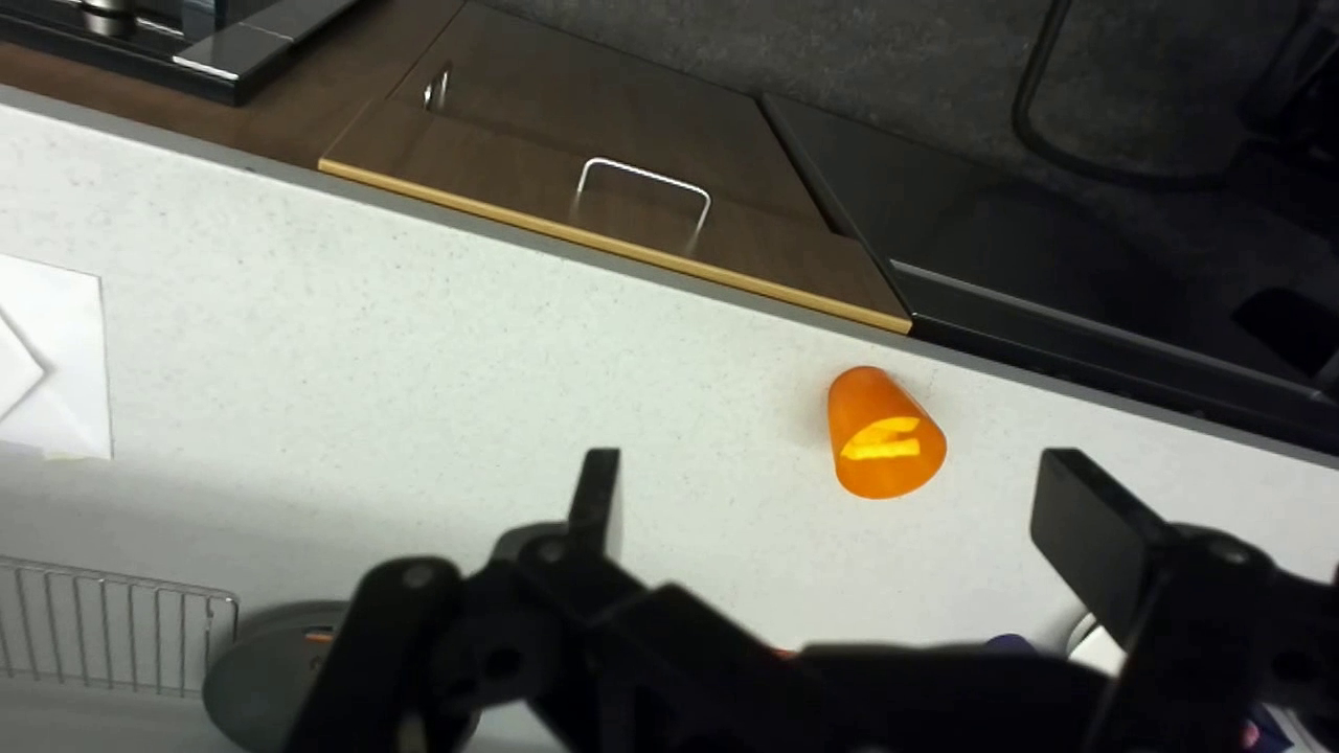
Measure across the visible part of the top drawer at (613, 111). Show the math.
Physical size ~ 44.7 cm
Opposite edges: (430, 49), (796, 174)
Size in the image = sqrt((796 - 430)**2 + (174 - 49)**2) = 387 px
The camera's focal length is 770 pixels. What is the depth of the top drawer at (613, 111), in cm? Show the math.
Distance = focal length * physical size / size in the image = 770 * 44.7 / 387 = 88.9 cm
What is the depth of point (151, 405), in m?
0.567
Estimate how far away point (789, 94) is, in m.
1.320
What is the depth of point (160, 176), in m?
0.473
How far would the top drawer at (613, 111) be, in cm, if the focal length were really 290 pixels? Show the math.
Distance = focal length * physical size / size in the image = 290 * 44.7 / 387 = 33.5 cm
